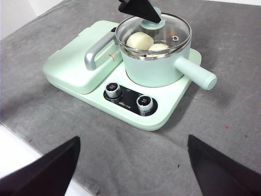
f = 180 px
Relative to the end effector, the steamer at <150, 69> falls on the right.
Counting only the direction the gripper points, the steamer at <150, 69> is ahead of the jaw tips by 26.0 centimeters.
